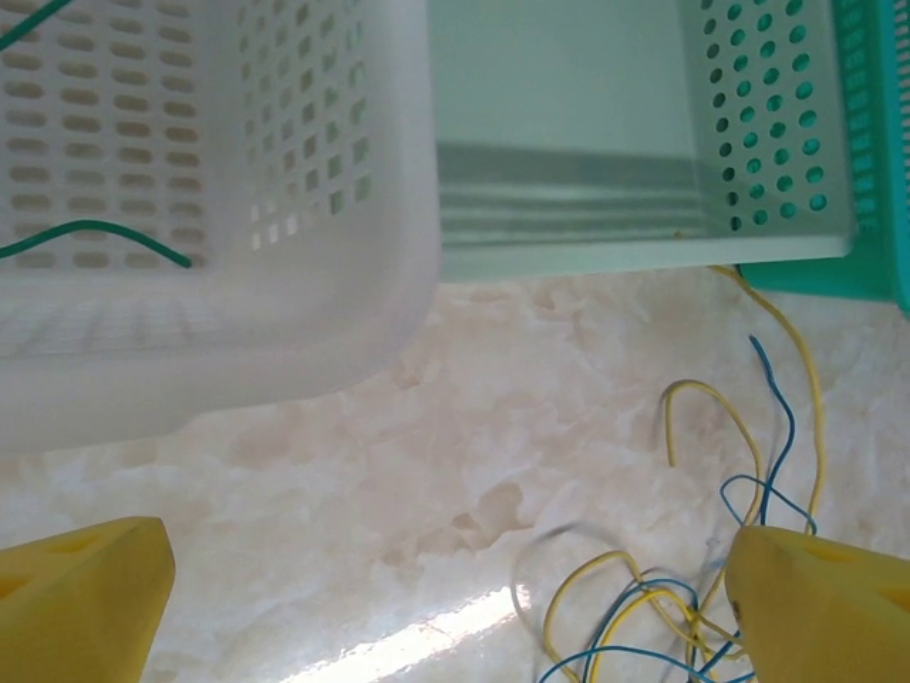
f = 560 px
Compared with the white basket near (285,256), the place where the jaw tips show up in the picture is lower.
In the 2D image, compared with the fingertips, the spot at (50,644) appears lower.
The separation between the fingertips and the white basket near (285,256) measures 12.1 cm.
